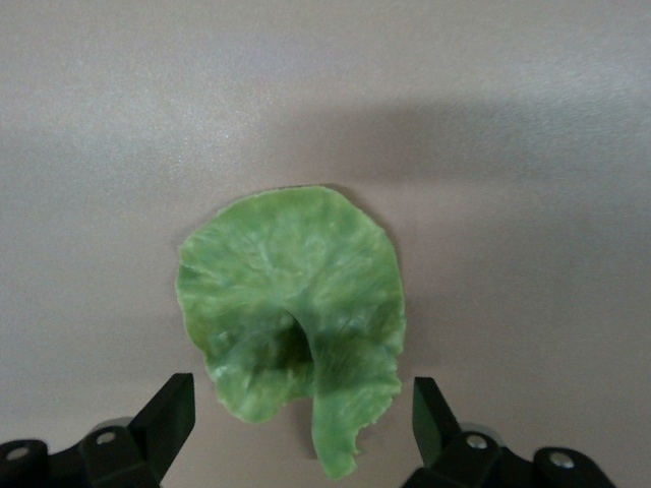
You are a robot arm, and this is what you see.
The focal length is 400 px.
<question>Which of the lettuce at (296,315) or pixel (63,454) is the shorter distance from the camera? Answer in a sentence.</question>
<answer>Pretty sure it's pixel (63,454).</answer>
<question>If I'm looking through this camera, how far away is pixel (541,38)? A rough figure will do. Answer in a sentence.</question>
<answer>I'd estimate 16 centimeters.</answer>
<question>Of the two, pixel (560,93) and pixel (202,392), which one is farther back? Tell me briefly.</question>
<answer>Probably pixel (202,392).</answer>
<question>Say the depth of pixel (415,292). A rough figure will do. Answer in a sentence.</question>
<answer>The depth is 19 centimeters.</answer>
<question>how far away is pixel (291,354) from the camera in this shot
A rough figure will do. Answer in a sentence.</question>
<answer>That's 19 centimeters.</answer>
